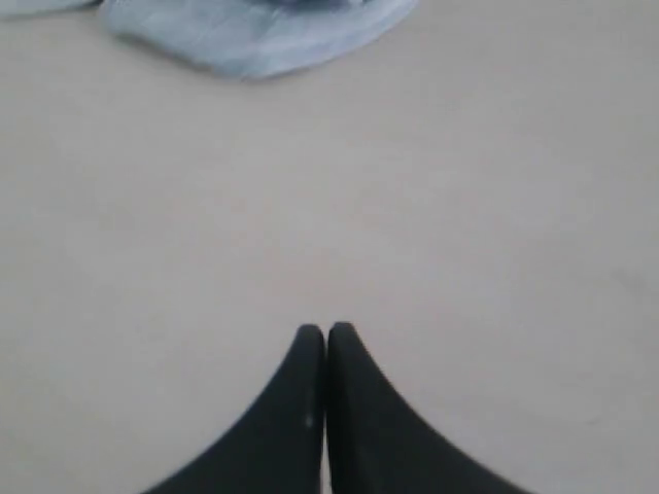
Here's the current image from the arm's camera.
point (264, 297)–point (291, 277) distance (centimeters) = 2.1
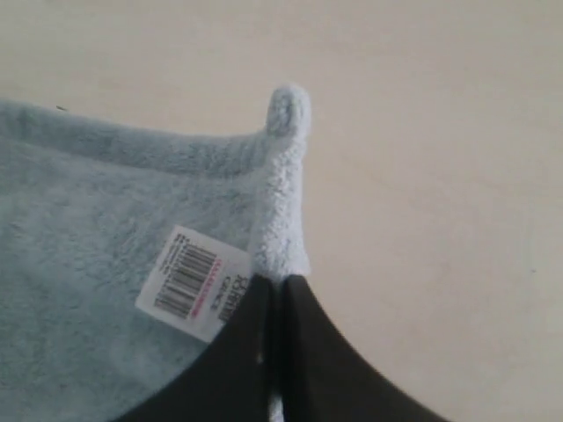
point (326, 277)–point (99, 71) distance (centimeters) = 17.7
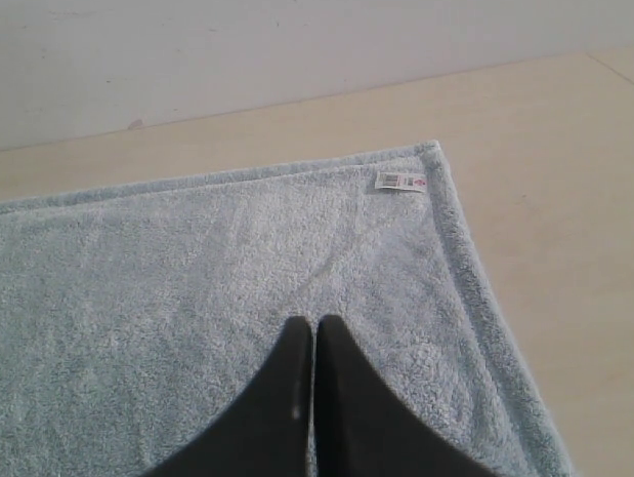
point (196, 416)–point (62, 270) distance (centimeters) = 21.8
